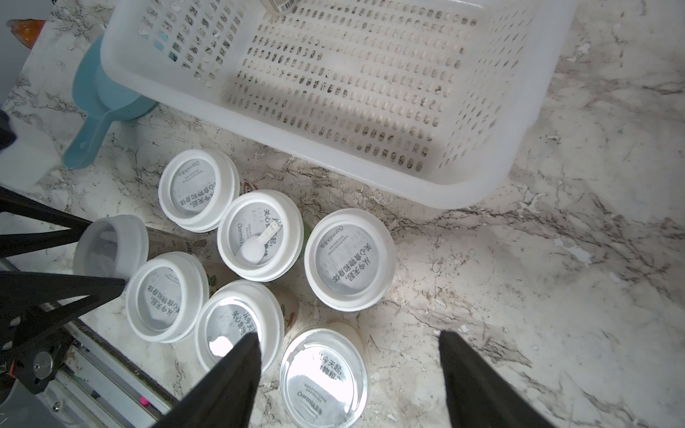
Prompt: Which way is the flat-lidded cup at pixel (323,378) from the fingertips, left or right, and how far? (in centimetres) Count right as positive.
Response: -1.7

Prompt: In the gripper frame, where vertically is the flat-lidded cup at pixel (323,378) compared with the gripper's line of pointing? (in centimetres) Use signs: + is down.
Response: 9.9

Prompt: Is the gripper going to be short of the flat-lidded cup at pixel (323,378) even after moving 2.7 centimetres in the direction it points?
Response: Yes

